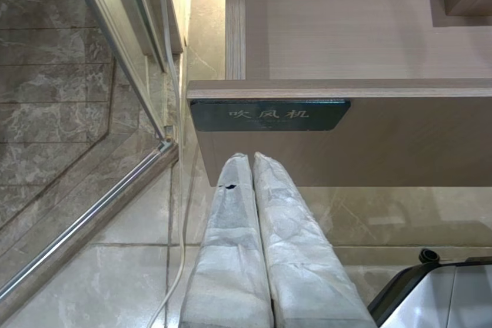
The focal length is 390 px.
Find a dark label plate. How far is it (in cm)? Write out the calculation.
Location: (268, 115)
Endpoints: (192, 115), (343, 115)
Size in the image = 343 - 192 = 151 px
Actual size ~ 10.5 cm
Depth = focal length * actual size / size in the image = 390 * 10.5 / 151 = 27.1 cm
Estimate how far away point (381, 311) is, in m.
0.388
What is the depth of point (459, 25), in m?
0.446
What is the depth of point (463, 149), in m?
0.309
